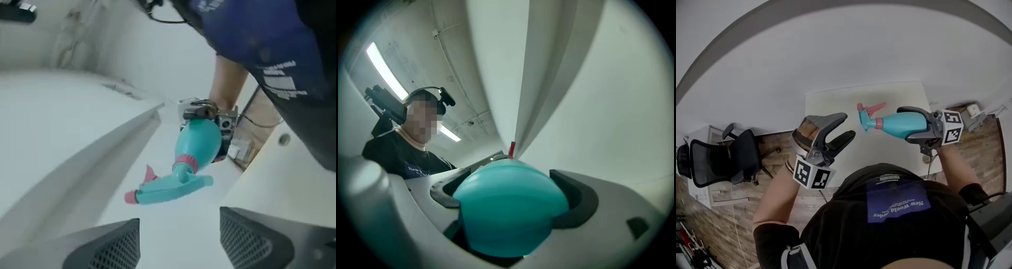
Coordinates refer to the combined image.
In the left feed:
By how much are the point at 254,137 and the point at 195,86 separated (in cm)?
129.2

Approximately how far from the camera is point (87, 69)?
2302 mm

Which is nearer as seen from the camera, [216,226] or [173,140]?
[216,226]

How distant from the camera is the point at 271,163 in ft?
1.511

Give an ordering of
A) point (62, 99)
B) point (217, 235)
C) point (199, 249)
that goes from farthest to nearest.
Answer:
1. point (62, 99)
2. point (217, 235)
3. point (199, 249)

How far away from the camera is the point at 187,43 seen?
6.596 ft

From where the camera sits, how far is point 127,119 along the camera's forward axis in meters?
0.880

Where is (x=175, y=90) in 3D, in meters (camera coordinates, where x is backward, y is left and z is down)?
(-2.283, -0.132, -0.783)

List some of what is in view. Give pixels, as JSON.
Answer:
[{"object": "bottle", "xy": [199, 147]}]

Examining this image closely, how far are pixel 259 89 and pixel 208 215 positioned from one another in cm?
223.9

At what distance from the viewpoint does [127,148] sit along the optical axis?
888 mm

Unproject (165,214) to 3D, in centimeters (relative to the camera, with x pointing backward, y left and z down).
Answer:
(-50.9, 1.6, 34.8)

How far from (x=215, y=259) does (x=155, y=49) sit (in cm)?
267.7

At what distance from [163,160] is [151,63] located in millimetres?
1958

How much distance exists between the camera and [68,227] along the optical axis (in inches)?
12.21

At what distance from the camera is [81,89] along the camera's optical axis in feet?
3.583

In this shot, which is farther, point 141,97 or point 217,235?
point 141,97

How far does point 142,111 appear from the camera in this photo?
121.5cm
